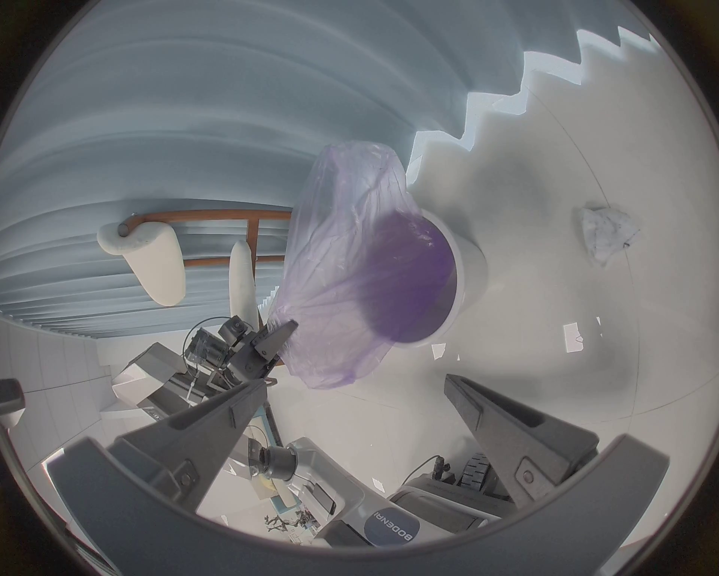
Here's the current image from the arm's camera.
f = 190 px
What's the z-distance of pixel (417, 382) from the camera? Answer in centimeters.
Approximately 56.0 centimeters.
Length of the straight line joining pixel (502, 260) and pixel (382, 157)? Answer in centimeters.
Close to 33.8 centimeters.
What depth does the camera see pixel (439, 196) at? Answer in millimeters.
It's about 459 millimeters away.
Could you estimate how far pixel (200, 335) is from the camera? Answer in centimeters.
Pixel (200, 335) sits about 26.0 centimeters away.
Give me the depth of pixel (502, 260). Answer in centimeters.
About 36.1 centimeters.
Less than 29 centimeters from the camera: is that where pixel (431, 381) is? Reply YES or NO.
NO
